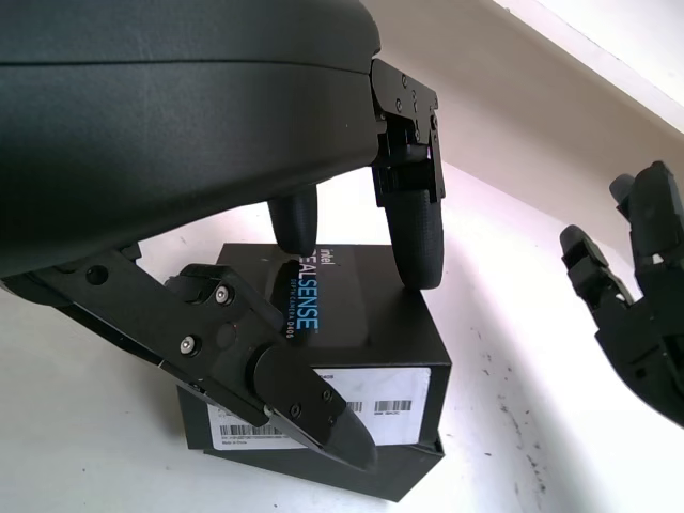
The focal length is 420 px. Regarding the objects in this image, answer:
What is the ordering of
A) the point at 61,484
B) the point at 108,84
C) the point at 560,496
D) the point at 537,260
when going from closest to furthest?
1. the point at 108,84
2. the point at 61,484
3. the point at 560,496
4. the point at 537,260

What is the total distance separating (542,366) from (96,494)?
33.5cm

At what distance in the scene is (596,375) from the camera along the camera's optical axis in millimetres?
395

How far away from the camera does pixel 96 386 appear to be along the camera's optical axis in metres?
0.17

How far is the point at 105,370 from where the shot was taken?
0.17 m

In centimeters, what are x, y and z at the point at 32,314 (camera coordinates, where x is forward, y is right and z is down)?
(17.6, -13.1, 2.6)

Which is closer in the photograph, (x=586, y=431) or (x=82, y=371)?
(x=82, y=371)

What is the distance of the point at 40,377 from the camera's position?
0.16 metres

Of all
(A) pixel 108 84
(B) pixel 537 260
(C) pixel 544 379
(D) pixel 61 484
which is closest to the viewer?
(A) pixel 108 84

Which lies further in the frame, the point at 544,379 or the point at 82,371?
the point at 544,379

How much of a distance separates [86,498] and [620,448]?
358 millimetres

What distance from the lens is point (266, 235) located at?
301 millimetres

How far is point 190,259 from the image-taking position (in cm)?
24.7

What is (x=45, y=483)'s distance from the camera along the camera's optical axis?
0.14m

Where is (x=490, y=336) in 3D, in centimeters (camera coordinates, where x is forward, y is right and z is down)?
(35.3, 12.5, 7.0)

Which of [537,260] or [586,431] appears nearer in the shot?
[586,431]

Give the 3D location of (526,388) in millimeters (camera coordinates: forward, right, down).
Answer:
(319, 141, 104)

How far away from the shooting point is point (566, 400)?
1.098 ft

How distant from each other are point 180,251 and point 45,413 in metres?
0.11

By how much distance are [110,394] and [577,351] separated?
0.41 m

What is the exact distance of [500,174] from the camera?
2.424ft

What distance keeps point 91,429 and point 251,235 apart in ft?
0.53
